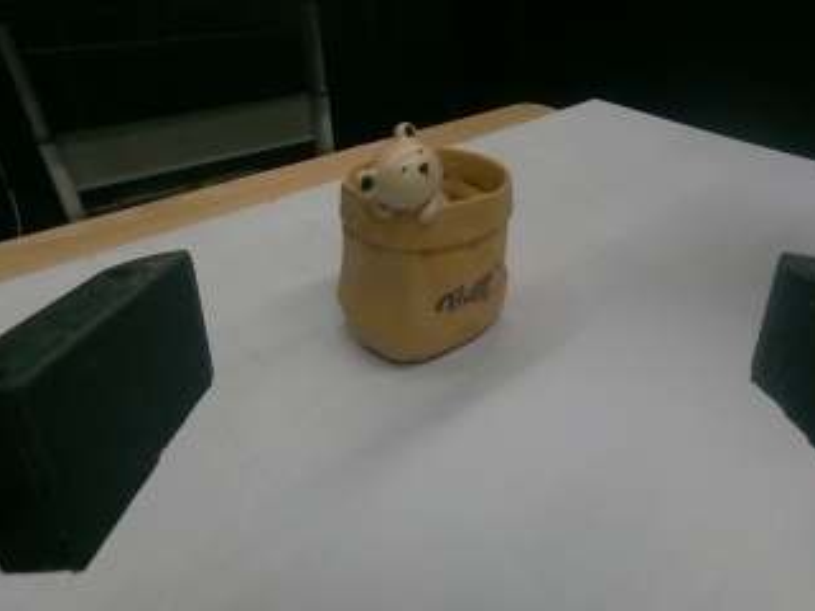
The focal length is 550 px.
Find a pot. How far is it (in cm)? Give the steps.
Pixel: (424, 268)
Edge pixels: (342, 243), (505, 243)
Size in pixels = 505 - 342 = 163 px
Real size ≈ 7.3 cm
Depth = focal length · real size / size in pixels = 550 · 7.3 / 163 = 24.6 cm
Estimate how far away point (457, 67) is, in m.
1.494
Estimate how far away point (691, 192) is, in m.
0.428
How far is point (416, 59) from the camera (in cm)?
233.5
